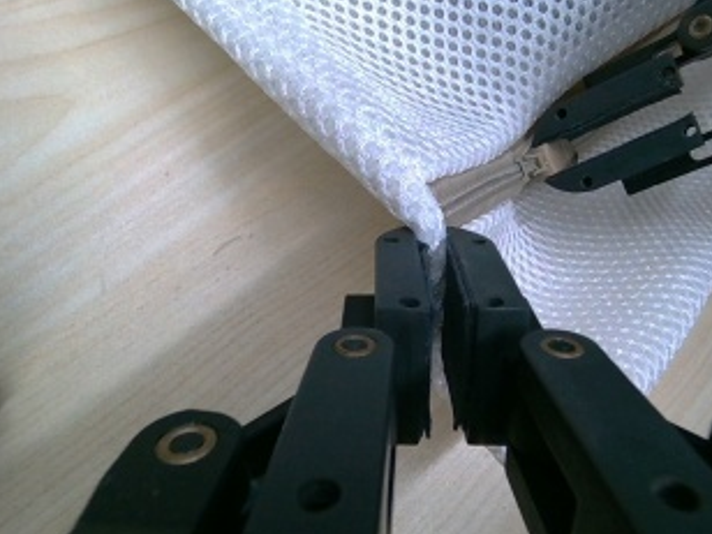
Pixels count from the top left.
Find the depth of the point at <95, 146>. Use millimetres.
141 mm
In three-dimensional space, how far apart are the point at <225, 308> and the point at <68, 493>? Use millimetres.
53 mm
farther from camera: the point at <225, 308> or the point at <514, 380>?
the point at <225, 308>
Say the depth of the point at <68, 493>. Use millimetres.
115 mm
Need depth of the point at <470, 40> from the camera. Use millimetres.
127 mm
